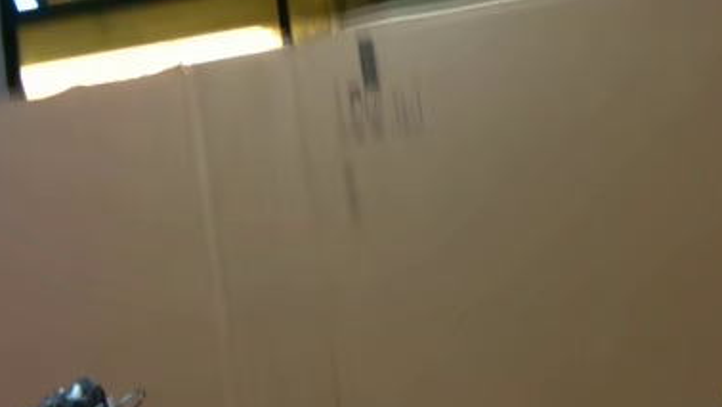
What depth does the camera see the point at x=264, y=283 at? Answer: 0.806 meters
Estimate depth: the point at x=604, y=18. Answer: 0.731 meters
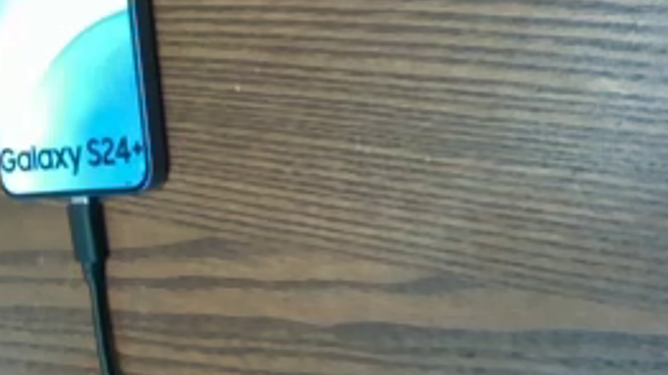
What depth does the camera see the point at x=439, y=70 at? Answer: 0.215 meters
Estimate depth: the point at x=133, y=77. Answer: 0.252 meters
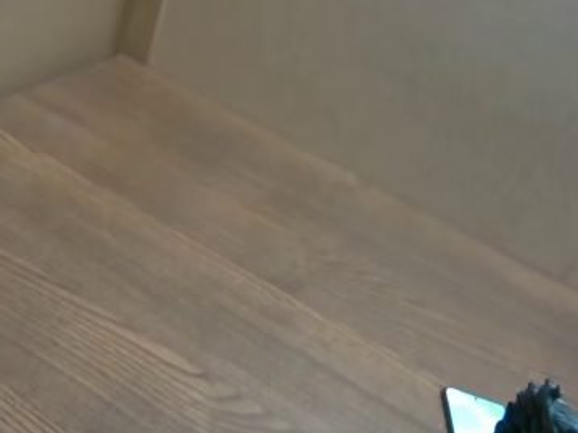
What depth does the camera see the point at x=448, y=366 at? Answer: 0.635 meters
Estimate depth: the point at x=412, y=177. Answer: 0.907 meters
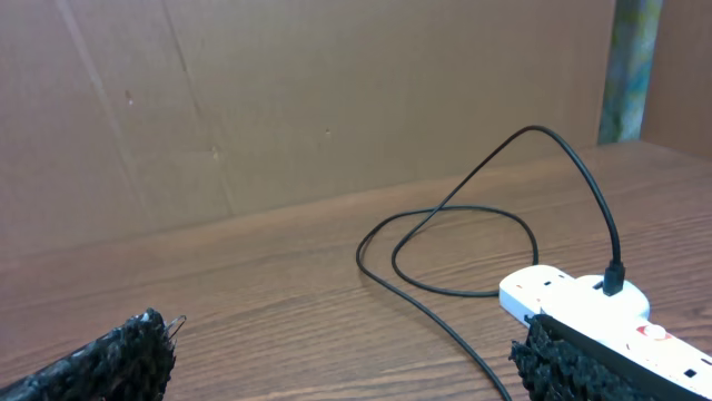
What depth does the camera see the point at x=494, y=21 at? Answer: 0.558 meters
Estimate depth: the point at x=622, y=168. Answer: 0.560 meters
